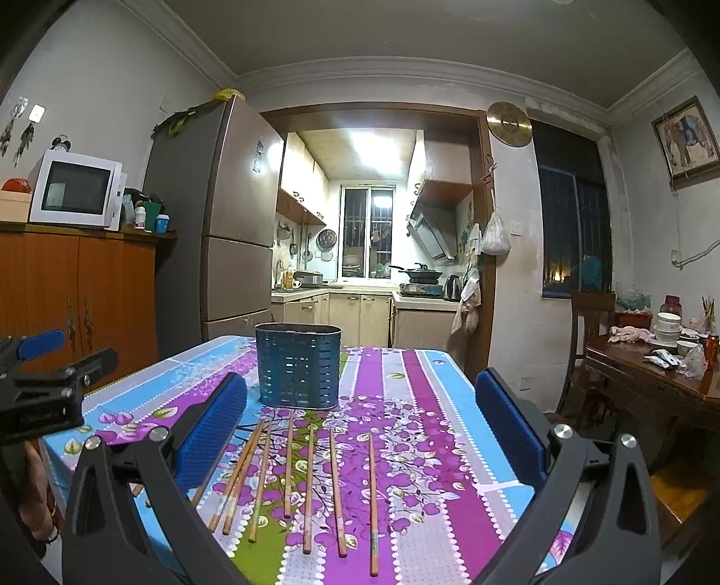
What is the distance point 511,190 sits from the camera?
1.463m

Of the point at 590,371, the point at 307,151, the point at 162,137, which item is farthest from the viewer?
the point at 307,151

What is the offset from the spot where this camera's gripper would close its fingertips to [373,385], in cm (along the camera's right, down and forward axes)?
(2.5, 15.4, 44.9)

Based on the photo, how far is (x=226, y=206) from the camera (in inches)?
41.61

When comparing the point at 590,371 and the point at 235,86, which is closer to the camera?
the point at 590,371

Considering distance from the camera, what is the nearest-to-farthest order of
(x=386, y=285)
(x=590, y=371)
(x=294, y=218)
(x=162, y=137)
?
(x=162, y=137) < (x=590, y=371) < (x=294, y=218) < (x=386, y=285)

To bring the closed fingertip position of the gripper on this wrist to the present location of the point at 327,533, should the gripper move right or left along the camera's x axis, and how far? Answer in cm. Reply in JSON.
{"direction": "left", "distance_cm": 3.3}

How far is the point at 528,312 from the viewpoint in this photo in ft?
4.948

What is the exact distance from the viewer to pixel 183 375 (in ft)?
1.691

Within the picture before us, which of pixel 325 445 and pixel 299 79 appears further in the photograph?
pixel 299 79

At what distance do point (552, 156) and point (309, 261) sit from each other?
321.7 cm

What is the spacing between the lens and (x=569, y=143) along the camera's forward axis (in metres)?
1.471

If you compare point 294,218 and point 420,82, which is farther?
point 294,218

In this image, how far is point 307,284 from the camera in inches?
129.19

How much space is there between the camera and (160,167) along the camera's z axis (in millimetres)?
1038

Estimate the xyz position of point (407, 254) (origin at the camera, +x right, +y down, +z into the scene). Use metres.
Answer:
(0.622, -0.595, 3.717)

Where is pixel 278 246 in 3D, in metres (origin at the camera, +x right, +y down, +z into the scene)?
(-0.947, -0.585, 3.028)

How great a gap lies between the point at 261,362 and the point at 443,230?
227.4 centimetres

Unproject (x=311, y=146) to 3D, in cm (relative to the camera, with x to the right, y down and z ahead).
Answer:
(-53.4, -162.0, 260.3)

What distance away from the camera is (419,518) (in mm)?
211

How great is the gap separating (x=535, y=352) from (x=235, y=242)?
1854 millimetres

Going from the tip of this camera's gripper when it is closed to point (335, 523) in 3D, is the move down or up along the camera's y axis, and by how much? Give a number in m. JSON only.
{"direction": "down", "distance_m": 0.187}

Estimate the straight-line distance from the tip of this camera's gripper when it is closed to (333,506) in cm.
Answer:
21.2

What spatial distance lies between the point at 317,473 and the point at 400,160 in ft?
10.673

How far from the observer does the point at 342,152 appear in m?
2.783

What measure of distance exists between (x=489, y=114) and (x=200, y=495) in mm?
2164

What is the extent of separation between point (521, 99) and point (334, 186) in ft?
9.351
